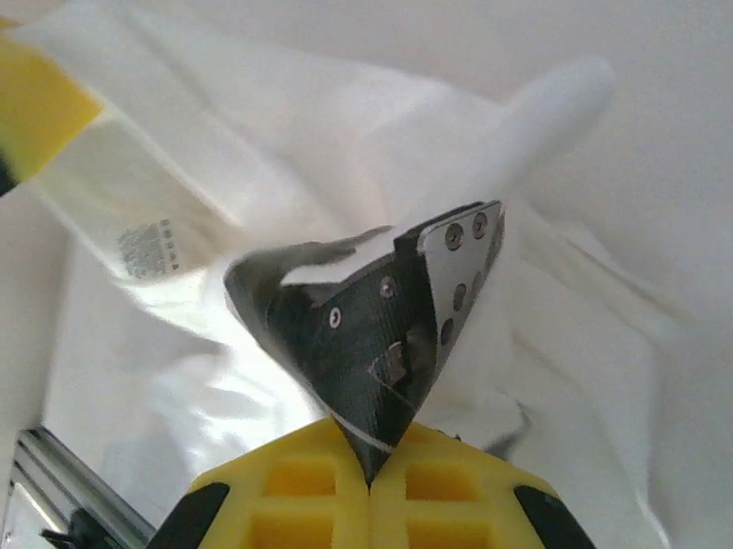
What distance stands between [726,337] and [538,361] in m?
0.080

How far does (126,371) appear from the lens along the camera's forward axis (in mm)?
486

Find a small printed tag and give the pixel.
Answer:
(148, 246)

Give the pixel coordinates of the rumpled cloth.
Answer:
[345, 127]

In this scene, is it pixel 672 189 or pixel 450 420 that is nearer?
pixel 672 189

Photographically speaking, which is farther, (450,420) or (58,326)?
(58,326)

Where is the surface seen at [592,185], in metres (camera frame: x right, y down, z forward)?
(0.117, -0.046, 0.229)

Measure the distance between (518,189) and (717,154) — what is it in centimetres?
8.9

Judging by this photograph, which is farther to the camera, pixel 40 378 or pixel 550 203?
pixel 40 378

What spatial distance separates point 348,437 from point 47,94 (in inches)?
5.00

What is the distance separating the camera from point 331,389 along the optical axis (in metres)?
0.067

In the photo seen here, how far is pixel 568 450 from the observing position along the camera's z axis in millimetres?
221

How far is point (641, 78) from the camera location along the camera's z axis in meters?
0.221

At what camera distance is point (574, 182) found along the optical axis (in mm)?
235

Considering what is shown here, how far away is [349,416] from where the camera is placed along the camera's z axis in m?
0.068

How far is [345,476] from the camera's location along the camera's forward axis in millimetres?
67

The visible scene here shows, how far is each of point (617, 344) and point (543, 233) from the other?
67mm

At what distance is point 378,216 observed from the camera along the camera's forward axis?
29.5cm

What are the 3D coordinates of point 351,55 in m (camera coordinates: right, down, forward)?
(-0.010, -0.166, 0.338)
